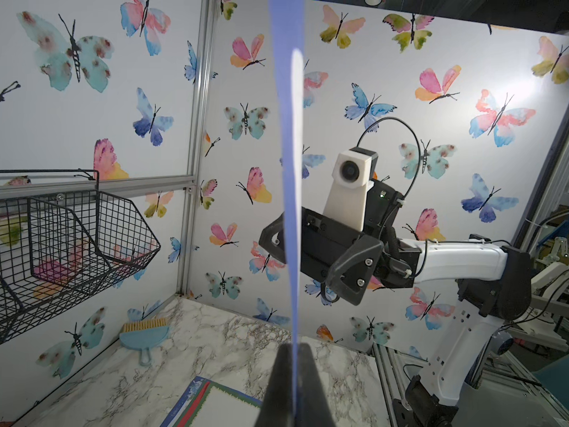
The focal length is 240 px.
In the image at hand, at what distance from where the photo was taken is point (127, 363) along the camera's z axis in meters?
0.58

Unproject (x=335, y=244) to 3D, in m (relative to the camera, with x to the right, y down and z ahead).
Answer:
(0.056, 0.032, 0.256)

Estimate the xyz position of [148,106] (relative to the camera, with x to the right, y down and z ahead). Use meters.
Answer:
(-0.328, -0.243, 0.590)

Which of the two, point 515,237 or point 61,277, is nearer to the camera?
point 61,277

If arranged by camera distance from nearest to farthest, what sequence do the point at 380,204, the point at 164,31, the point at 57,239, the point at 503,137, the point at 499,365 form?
the point at 380,204 < the point at 57,239 < the point at 164,31 < the point at 503,137 < the point at 499,365

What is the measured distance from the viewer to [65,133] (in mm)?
423

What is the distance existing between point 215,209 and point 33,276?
497 millimetres

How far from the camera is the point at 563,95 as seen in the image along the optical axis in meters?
0.61

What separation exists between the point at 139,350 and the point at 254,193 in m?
0.52

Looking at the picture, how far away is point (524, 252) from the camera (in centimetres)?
38.3

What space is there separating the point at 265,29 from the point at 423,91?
48.4 centimetres

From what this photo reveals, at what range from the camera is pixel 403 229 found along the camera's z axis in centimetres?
75.0

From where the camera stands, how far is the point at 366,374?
27.83 inches

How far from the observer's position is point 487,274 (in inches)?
15.29

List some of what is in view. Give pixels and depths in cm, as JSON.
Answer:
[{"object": "small blue brush", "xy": [144, 333], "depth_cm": 66.4}]

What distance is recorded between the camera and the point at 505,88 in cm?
63.1

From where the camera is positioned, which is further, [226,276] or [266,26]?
[226,276]

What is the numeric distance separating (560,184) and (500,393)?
2.056 ft
